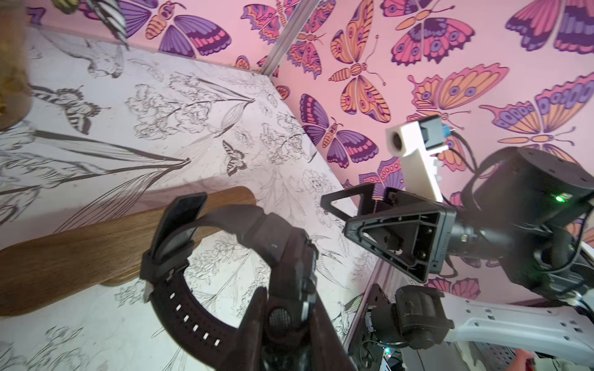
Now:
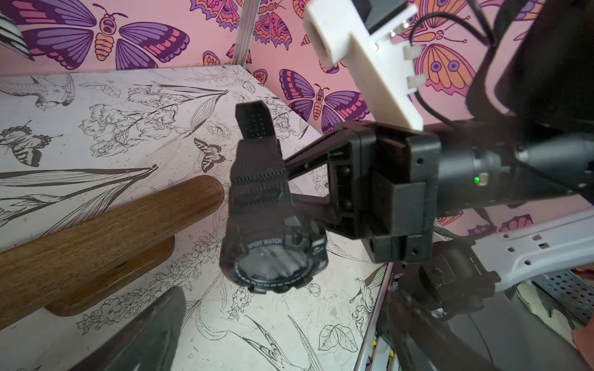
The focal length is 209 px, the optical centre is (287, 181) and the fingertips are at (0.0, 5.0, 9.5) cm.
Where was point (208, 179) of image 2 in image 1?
[247, 191]
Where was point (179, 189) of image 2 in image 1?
[225, 194]
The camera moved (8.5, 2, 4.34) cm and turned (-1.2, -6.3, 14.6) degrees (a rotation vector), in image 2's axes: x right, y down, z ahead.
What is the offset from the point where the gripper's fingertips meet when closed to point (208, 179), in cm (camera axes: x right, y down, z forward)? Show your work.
In image 1: (247, 191)
Lens distortion: small
Corrected for the turn = (247, 191) rotated by (1.2, 6.3, -14.6) degrees = (273, 193)
Disparity in x = 273 - 208 = 65 px
Pixels from centre = 273 - 287 = -14 px
Depth = (focal length * move right - pixels from centre * move ahead) / disparity = (209 * 8.5 - (-14) * 4.34) / 65 = (1776.5 - (-60.76)) / 65 = 1837.26 / 65 = 28.3 cm
Right of the camera = (x - centre x) * depth / focal length = (208 - 287) * 28.3 / 209 = -10.7 cm
Down from the camera = (y - centre y) * depth / focal length = (179 - 181) * 28.3 / 209 = -0.3 cm
Offset = (right, down, depth) - fingertips = (-10.7, -0.3, 28.3) - (0.0, 5.0, 9.5) = (-10.7, -5.3, 18.8) cm
Between the fingers? no
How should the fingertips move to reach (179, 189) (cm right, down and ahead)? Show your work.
In image 1: (225, 194)
Lens distortion: small
Corrected for the turn = (225, 194) rotated by (1.2, 6.3, -14.6) degrees = (254, 201)
Disparity in x = 254 - 179 = 75 px
Pixels from centre = 254 - 287 = -33 px
Depth = (focal length * move right - pixels from centre * move ahead) / disparity = (209 * 8.5 - (-33) * 4.34) / 75 = (1776.5 - (-143.22)) / 75 = 1919.72 / 75 = 25.6 cm
Right of the camera ≈ -13.2 cm
Down from the camera ≈ 0.8 cm
Offset = (right, down, depth) - fingertips = (-13.2, 0.8, 25.6) - (0.0, 5.0, 9.5) = (-13.2, -4.2, 16.1) cm
Between the fingers? no
